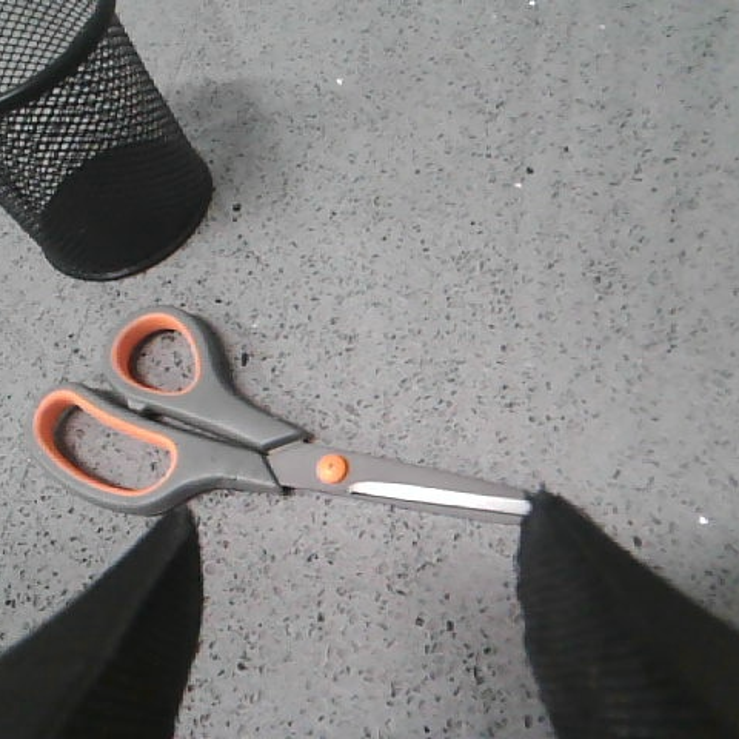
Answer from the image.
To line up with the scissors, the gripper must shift left.
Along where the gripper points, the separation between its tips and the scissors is 13 centimeters.
